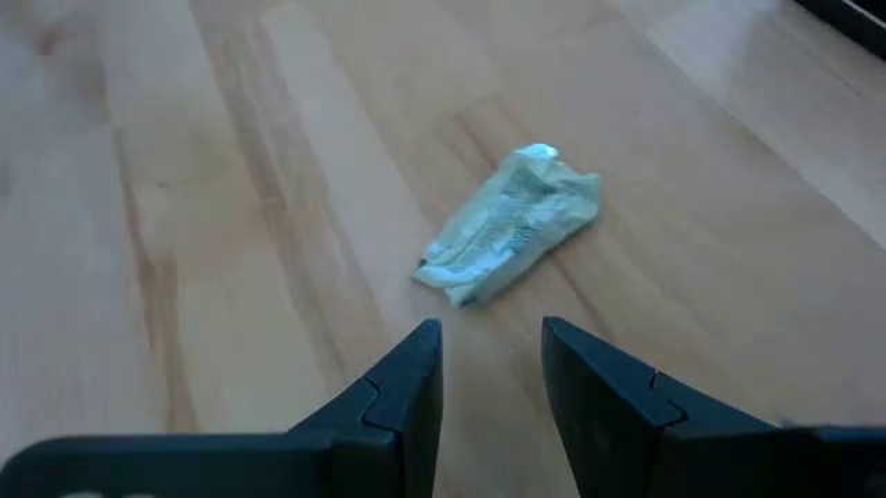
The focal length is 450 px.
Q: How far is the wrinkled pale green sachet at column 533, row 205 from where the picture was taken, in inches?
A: 5.1
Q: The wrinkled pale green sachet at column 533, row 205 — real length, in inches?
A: 2.1
